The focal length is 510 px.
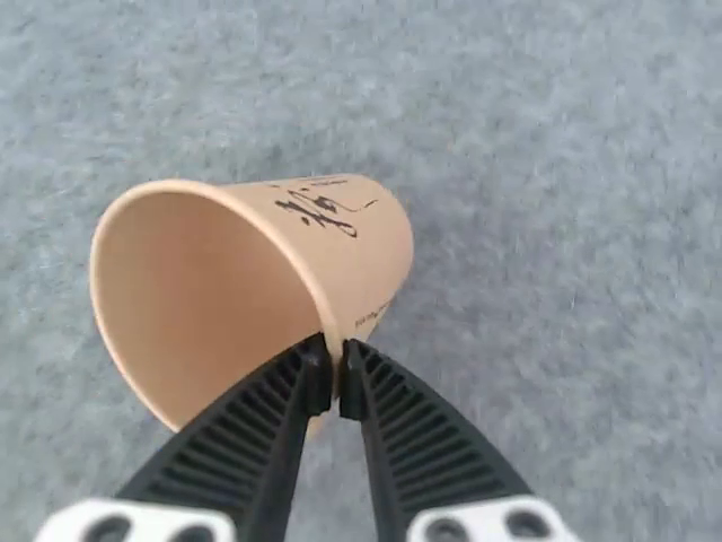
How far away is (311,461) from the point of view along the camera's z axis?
0.662ft

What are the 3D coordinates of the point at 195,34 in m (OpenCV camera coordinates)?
(-0.088, -0.118, 0.254)

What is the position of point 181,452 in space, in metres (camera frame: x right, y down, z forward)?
(-0.033, 0.031, 0.089)

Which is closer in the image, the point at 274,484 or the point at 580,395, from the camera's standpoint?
the point at 274,484

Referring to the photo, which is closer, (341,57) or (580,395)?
(580,395)

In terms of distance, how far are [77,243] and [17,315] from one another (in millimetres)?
37

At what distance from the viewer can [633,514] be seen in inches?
8.14

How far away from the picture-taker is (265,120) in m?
0.243

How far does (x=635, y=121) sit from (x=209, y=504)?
26.0 centimetres

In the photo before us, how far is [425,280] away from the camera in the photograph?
0.225 meters

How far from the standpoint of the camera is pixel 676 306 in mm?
231

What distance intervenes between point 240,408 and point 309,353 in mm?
26

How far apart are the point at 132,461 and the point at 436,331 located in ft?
0.430

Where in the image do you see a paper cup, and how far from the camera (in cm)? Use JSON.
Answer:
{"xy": [249, 283], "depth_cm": 19.3}

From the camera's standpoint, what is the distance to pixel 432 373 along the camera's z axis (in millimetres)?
213

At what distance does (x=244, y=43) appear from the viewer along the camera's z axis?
0.836 ft

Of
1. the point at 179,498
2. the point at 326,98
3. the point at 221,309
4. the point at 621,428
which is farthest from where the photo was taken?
the point at 326,98

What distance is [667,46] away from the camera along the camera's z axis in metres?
0.268
